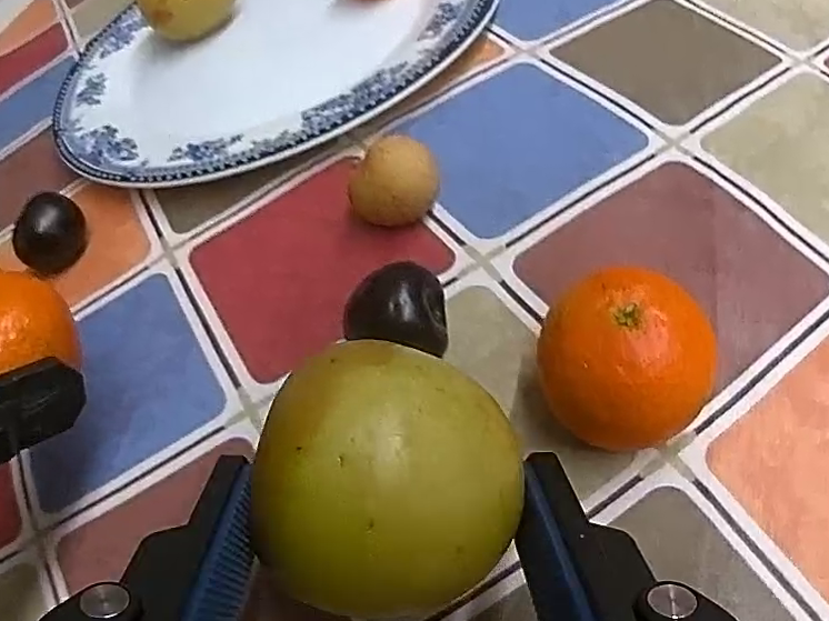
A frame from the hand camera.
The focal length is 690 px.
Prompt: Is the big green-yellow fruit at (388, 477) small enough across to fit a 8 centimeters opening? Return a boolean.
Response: true

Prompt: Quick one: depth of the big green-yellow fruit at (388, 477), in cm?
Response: 9.8 centimeters

